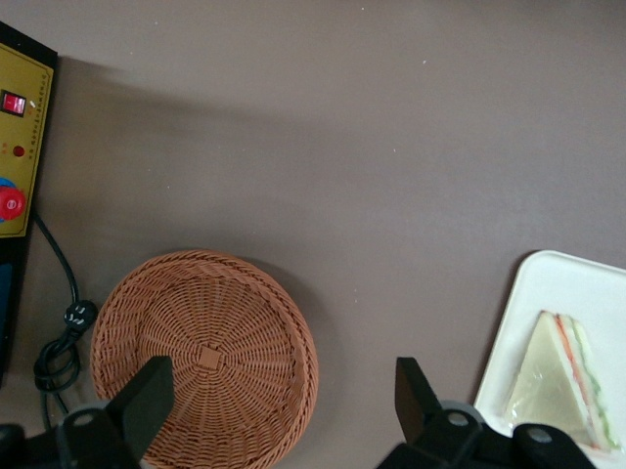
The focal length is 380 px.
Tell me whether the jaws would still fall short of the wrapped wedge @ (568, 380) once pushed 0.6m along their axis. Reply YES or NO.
NO
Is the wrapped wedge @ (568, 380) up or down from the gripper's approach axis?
down
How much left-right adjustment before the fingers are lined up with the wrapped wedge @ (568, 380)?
right 0.293m
